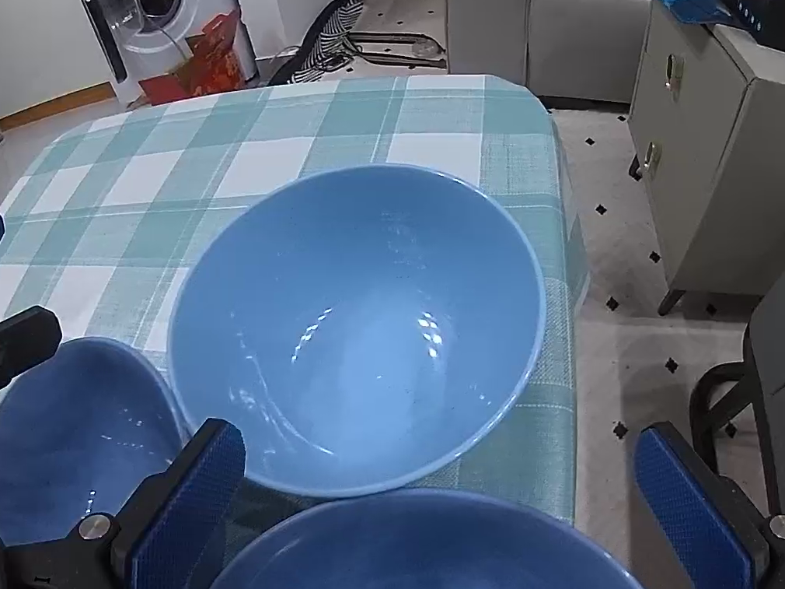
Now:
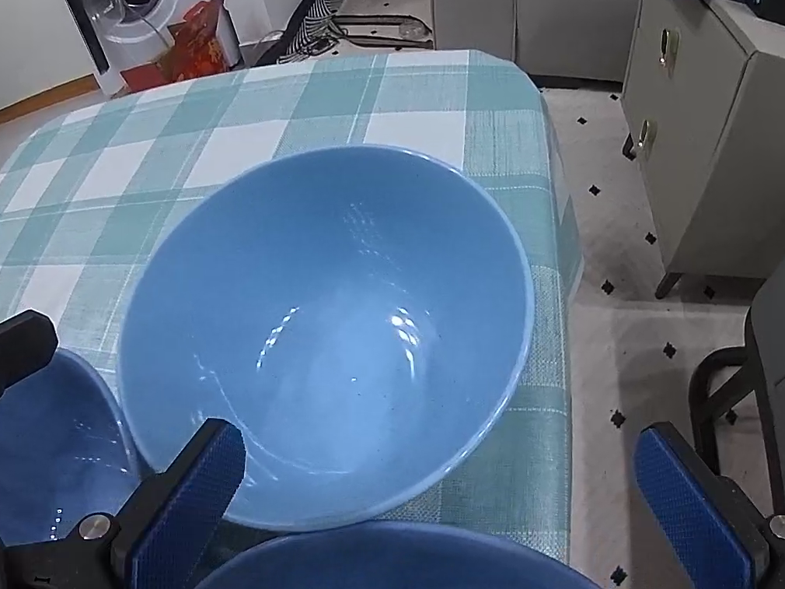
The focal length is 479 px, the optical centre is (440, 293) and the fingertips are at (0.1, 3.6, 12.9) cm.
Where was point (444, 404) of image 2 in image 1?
[463, 397]
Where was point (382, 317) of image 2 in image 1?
[408, 319]
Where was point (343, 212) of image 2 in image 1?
[369, 225]
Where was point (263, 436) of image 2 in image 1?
[296, 420]
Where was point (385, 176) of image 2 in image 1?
[409, 193]
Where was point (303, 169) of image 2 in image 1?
[332, 185]
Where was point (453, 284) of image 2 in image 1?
[472, 291]
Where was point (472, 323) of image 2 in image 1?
[488, 326]
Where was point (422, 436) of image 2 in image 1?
[443, 425]
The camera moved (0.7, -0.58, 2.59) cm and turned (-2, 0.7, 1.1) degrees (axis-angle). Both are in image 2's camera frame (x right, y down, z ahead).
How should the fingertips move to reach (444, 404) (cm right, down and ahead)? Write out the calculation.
Match in image 1: (463, 397)
Lens distortion: small
Without the rotation = (463, 397) rotated by (2, -0.7, -1.1) degrees = (459, 379)
Parallax in y = 379 - 404 = -25 px
Pixels from centre = 379 - 293 = 86 px
Depth = (focal length * move down - pixels from centre * move ahead) / parallax = (479 * (-0.58) - 86 * 2.59) / (-25) = (-277.82 - 222.74) / (-25) = -500.56 / (-25) = 20.0 cm
Right of the camera = (x - centre x) * depth / focal length = (444 - 440) * 20.0 / 479 = 0.2 cm
Down from the camera = (y - centre y) * depth / focal length = (404 - 293) * 20.0 / 479 = 4.6 cm
From the fingertips = (right, down, depth) - fingertips = (0.2, 4.6, 20.0) - (0.1, 3.6, 12.9) = (0.1, 1.0, 7.1) cm
Between the fingers? no
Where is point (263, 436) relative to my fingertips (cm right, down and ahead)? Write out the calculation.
Match in image 1: (296, 420)
Lens distortion: too large to triangulate
Depth ~ 20.5 cm
Right of the camera ~ -8.2 cm
Down from the camera ~ 6.6 cm
From the fingertips = (right, down, depth) - fingertips = (-8.2, 6.6, 20.5) - (0.1, 3.6, 12.9) = (-8.3, 3.0, 7.6) cm
Between the fingers? no
